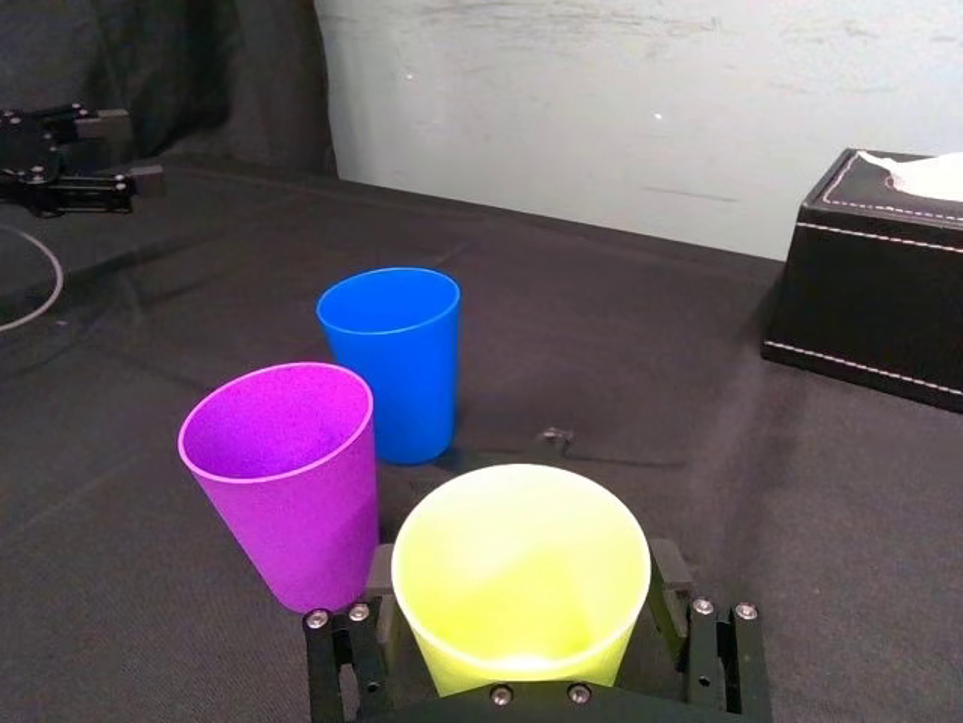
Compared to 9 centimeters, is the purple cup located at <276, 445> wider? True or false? false
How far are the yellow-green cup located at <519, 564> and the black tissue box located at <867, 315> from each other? 24.7 centimeters
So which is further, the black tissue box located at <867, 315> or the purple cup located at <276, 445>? the black tissue box
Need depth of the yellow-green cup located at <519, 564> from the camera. 17.8 centimeters
